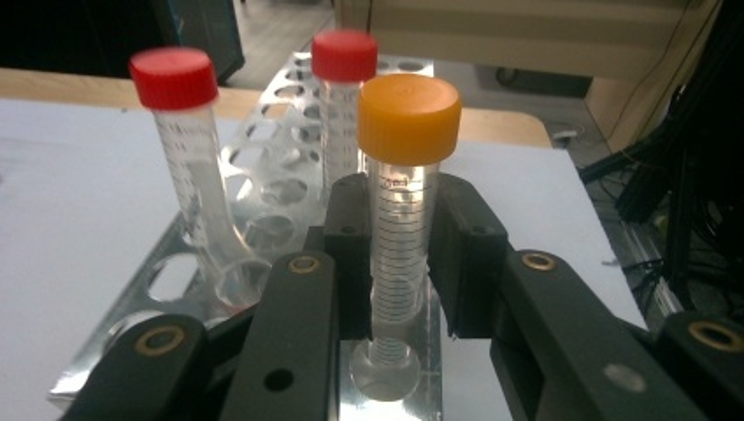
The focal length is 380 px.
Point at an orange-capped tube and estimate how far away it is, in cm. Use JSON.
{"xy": [409, 102], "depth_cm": 6.5}
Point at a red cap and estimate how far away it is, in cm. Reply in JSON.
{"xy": [171, 71], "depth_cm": 10.0}
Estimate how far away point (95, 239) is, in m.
0.235
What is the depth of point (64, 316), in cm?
19.5
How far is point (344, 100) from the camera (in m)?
0.124
